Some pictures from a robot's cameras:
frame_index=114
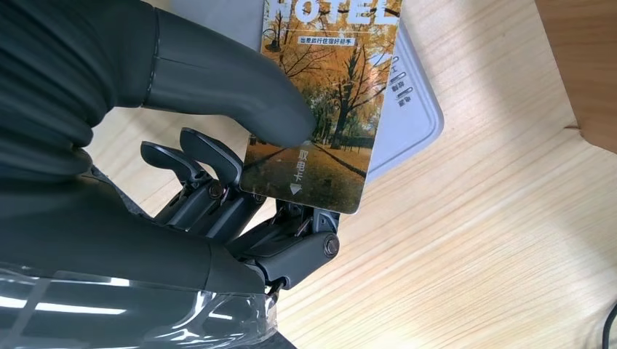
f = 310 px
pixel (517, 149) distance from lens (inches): 8.5
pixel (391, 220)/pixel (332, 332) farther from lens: pixel (332, 332)
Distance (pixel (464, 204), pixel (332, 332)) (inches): 6.3
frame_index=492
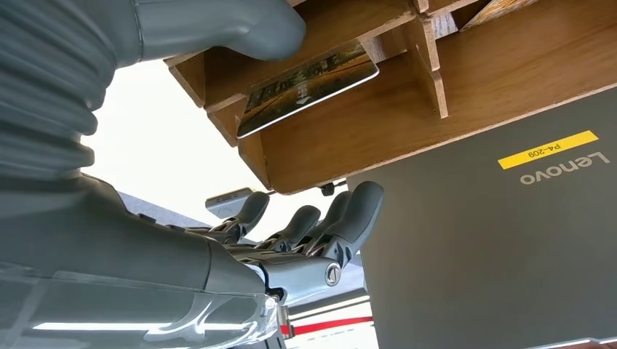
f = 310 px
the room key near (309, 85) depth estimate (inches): 4.2
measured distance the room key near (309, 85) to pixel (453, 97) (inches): 3.2
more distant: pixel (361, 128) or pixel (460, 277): pixel (460, 277)
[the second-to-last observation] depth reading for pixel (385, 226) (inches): 9.5
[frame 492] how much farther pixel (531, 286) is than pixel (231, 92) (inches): 2.8
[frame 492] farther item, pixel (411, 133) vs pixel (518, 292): pixel (518, 292)
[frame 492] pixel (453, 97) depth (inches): 5.8
